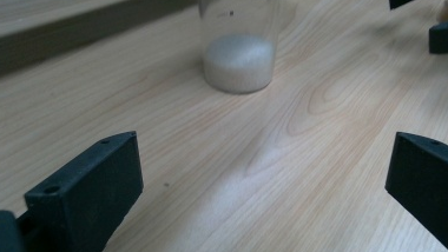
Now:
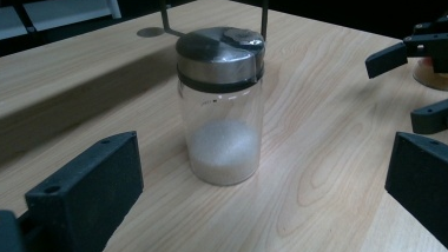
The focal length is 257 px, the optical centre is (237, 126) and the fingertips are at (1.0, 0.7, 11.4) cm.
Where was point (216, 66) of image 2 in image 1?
out of view
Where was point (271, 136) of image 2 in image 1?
[285, 59]
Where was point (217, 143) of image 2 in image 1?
[232, 50]
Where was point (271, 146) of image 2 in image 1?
[285, 67]
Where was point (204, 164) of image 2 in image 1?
[218, 67]
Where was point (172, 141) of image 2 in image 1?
[188, 57]
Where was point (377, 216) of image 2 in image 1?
[387, 126]
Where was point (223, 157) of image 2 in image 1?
[237, 61]
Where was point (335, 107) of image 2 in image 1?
[351, 40]
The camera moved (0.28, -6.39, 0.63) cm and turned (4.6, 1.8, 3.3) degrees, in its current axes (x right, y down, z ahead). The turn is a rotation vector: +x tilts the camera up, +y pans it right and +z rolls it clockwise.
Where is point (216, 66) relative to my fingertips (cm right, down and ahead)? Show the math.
Match in image 1: out of view, so can't triangulate
Depth: about 15.6 cm
Right of the camera = (x - centre x) * depth / focal length = (216 - 237) * 15.6 / 257 = -1.3 cm
Down from the camera = (y - centre y) * depth / focal length = (66 - 126) * 15.6 / 257 = -3.6 cm
Offset = (right, down, depth) - fingertips = (-1.3, -3.6, 15.6) - (1.0, 0.7, 11.4) = (-2.3, -4.3, 4.2) cm
Is that point where the fingertips would close? no
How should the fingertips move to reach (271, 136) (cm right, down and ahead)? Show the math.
Match in image 1: (285, 59)
Lens distortion: small
Without the rotation = (285, 59) rotated by (-4.6, -1.8, -3.3) degrees = (273, 79)
Parallax in y = 79 - 136 = -57 px
Pixels from centre = 79 - 126 = -47 px
Depth = (focal length * move down - pixels from centre * move ahead) / parallax = (257 * (-6.39) - (-47) * 0.63) / (-57) = (-1642.23 - (-29.61)) / (-57) = -1612.62 / (-57) = 28.3 cm
Right of the camera = (x - centre x) * depth / focal length = (271 - 237) * 28.3 / 257 = 3.7 cm
Down from the camera = (y - centre y) * depth / focal length = (136 - 126) * 28.3 / 257 = 1.1 cm
Offset = (right, down, depth) - fingertips = (3.7, 1.1, 28.3) - (1.0, 0.7, 11.4) = (2.7, 0.4, 16.9) cm
Is that point where the fingertips would close? no
